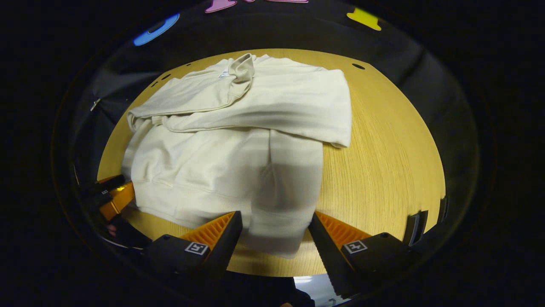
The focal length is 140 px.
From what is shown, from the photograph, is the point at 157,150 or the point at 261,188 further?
the point at 157,150

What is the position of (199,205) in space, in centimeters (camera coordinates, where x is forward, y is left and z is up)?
(13.5, 8.7, -6.5)

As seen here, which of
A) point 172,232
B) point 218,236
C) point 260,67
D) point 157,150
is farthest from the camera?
point 260,67

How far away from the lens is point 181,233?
0.125 meters

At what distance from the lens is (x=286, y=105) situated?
192 millimetres

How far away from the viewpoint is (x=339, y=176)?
160 millimetres

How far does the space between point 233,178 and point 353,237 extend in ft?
0.443

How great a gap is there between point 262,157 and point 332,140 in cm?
9.4

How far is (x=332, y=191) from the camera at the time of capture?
0.151 meters

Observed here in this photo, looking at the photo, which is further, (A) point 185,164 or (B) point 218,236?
(A) point 185,164

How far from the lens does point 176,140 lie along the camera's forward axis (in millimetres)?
192

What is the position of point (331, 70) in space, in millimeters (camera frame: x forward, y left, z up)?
(249, -142, 239)

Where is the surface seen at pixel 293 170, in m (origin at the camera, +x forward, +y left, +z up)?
(0.147, -0.022, -0.017)

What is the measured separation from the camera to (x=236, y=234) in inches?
4.20

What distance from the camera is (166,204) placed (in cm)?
13.6

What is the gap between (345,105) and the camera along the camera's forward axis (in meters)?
0.199

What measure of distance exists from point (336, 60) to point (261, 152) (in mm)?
540

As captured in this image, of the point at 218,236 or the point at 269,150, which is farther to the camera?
the point at 269,150

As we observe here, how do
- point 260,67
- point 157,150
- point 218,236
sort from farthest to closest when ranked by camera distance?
1. point 260,67
2. point 157,150
3. point 218,236

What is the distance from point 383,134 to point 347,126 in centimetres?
9.7

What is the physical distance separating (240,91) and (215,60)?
396mm

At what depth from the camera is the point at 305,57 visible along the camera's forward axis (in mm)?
358

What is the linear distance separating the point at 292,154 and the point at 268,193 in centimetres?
5.8
